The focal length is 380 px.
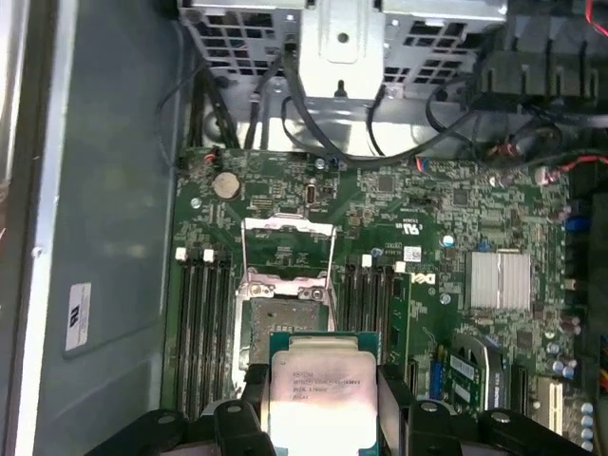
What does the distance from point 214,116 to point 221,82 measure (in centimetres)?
2.9

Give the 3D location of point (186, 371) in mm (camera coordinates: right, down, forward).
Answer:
(-86, 105, 282)

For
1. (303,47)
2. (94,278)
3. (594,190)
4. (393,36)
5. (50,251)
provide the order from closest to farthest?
(50,251) < (94,278) < (303,47) < (393,36) < (594,190)

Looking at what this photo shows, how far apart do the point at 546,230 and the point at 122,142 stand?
0.994 ft

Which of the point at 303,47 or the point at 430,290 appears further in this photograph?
the point at 430,290

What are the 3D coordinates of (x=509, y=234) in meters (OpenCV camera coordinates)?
(0.160, 0.001, 0.287)

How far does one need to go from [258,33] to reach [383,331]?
22.6 centimetres

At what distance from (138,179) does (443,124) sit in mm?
236

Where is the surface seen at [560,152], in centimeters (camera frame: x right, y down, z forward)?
(19.8, -6.1, 28.5)

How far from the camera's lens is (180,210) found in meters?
0.292

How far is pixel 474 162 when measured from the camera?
291 millimetres

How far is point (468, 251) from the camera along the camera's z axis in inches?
11.12

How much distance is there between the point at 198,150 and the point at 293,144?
0.248 feet

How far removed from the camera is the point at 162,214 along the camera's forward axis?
0.278 meters

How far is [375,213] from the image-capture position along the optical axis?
29.0 centimetres

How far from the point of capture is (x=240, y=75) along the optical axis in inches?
11.97

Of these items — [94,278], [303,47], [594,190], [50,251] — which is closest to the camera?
[50,251]

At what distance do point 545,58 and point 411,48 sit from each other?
3.15 inches

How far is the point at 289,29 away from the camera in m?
0.239

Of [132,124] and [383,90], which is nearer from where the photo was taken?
[132,124]

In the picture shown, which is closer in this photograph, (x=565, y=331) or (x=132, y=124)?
(x=132, y=124)

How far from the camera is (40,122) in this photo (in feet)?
0.474

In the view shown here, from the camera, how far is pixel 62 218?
0.525 feet
